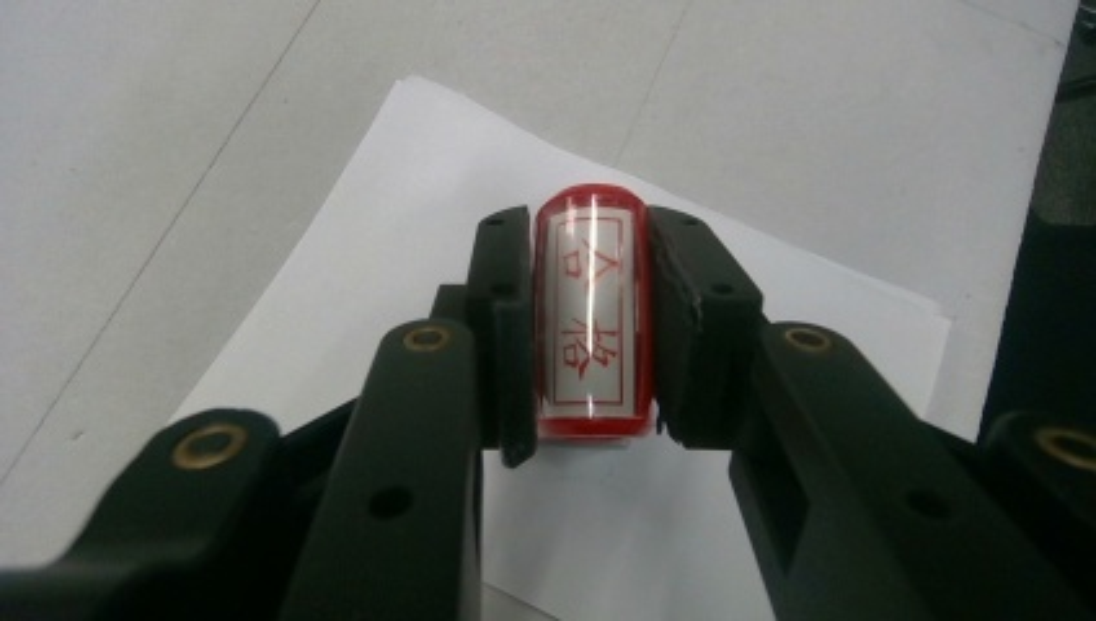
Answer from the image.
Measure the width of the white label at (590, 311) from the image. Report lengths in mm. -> I'd estimate 16 mm.
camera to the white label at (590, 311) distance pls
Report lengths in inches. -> Approximately 4 in.
